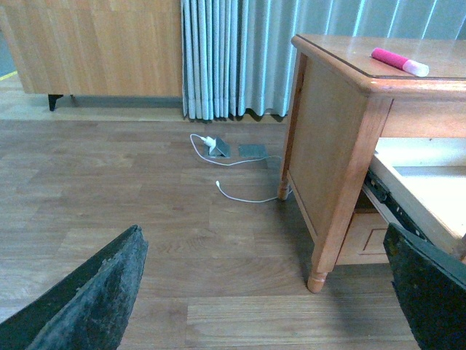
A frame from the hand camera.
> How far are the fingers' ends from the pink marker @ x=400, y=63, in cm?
The fingertips are 44.0 cm from the pink marker @ x=400, y=63.
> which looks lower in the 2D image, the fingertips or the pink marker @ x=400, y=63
The fingertips are lower in the 2D image.
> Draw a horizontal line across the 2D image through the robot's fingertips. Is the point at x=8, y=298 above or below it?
In the 2D image, the point at x=8, y=298 is below the robot's fingertips.
